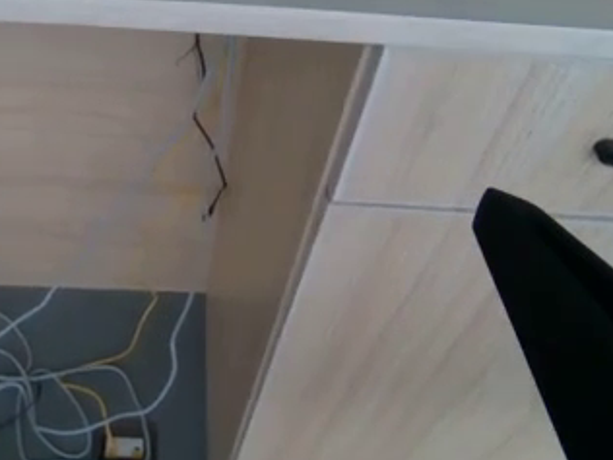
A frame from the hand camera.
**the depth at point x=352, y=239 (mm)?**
Approx. 521 millimetres.

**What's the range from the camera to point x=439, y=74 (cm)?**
Approx. 41.3 centimetres.

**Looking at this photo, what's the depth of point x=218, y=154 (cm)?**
Approx. 102.9 centimetres.

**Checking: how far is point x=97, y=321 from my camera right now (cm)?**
Approx. 124.5 centimetres.

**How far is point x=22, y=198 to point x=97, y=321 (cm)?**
Approx. 31.1 centimetres.

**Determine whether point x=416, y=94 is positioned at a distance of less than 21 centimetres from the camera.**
No.

